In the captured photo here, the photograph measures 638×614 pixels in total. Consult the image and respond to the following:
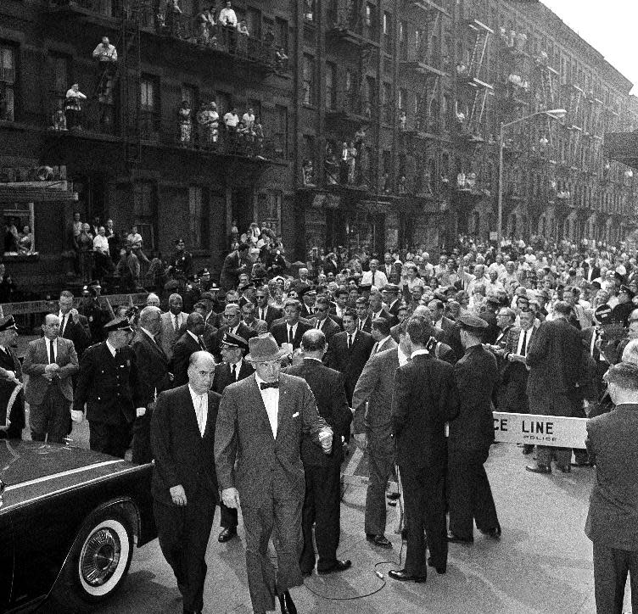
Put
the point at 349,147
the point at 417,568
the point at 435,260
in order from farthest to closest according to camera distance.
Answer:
1. the point at 435,260
2. the point at 349,147
3. the point at 417,568

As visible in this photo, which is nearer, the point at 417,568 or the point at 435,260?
the point at 417,568

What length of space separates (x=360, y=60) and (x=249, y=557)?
3222 cm

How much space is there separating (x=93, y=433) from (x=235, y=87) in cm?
2052

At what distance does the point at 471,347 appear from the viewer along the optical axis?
290 inches

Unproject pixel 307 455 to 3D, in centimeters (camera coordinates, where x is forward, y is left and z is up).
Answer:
(636, 9, -121)

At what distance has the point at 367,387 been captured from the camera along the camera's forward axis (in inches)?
286

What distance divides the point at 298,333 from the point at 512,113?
46.5 meters

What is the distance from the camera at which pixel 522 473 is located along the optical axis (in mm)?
9578

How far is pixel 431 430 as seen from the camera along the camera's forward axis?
6.44 m

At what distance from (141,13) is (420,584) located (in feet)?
64.8

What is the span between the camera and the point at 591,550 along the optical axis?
23.3ft

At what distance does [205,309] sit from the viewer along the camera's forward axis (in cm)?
1159

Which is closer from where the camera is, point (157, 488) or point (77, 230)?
point (157, 488)

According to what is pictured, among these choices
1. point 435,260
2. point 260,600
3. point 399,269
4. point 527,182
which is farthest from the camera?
point 527,182

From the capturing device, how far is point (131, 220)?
22688 mm

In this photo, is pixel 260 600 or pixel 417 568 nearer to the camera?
pixel 260 600

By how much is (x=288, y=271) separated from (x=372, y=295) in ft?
42.1

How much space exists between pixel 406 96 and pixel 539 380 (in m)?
32.2

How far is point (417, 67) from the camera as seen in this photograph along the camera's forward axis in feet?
128

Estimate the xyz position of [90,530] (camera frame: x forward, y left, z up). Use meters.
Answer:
(5.84, 1.70, -1.67)

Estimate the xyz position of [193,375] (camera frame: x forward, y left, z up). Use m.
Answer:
(5.72, 0.91, -0.50)

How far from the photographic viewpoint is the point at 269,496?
548 centimetres
